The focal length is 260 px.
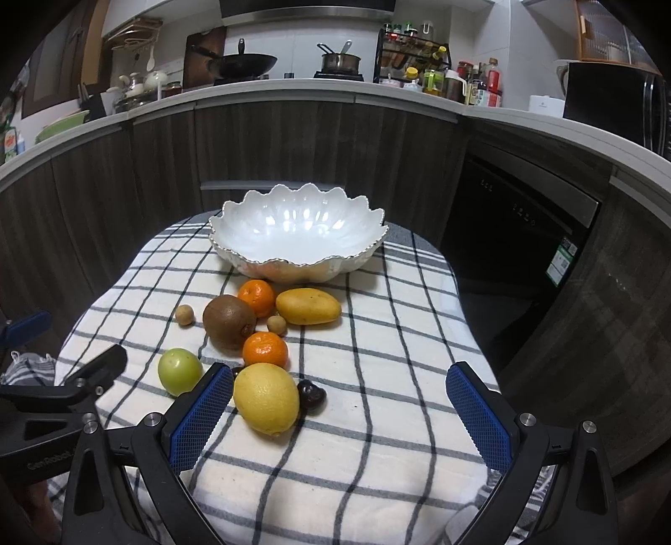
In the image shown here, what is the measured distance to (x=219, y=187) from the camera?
34.83 inches

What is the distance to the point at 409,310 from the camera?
0.34 m

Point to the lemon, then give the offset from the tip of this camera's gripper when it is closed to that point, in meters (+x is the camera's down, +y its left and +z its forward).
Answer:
(266, 398), offset (0.047, 0.056, 0.050)

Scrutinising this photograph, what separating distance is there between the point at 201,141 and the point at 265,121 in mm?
269

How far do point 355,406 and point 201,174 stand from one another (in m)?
1.01

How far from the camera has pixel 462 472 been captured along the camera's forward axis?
0.17 meters

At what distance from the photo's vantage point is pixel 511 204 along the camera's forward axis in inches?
19.22

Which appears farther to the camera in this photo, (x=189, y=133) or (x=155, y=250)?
(x=189, y=133)

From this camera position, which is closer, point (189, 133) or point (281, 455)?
point (281, 455)

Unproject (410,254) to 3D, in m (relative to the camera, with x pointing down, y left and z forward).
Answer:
(-0.064, -0.130, 0.457)

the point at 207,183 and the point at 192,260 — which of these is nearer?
the point at 192,260

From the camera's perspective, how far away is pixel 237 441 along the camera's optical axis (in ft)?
0.61

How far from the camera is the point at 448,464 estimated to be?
7.12 inches

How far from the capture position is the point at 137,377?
21.1 cm

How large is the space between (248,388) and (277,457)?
0.07 metres

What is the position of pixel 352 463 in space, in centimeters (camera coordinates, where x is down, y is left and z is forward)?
(14.9, -1.1, 18.4)

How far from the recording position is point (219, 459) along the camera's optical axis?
0.17 metres

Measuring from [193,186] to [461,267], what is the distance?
3.464 ft
